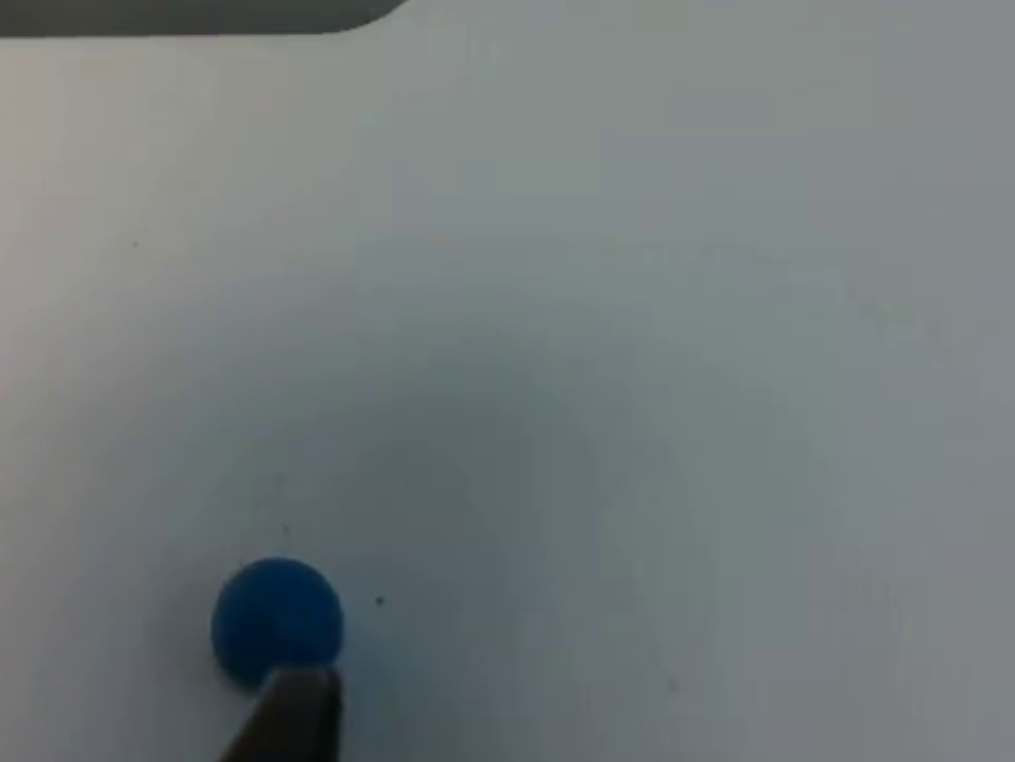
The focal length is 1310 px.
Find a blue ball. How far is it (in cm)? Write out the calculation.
Pixel: (278, 618)
Endpoints: (212, 641), (337, 597)
Apparent size = √((337 - 212)² + (641 - 597)²) = 133 px
Actual size ≈ 4.2 cm
Distance from the camera = focal length × actual size / apparent size = 1310 × 4.2 / 133 = 41.4 cm
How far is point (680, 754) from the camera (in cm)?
42.8
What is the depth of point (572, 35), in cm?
60.7
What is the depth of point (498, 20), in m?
0.61
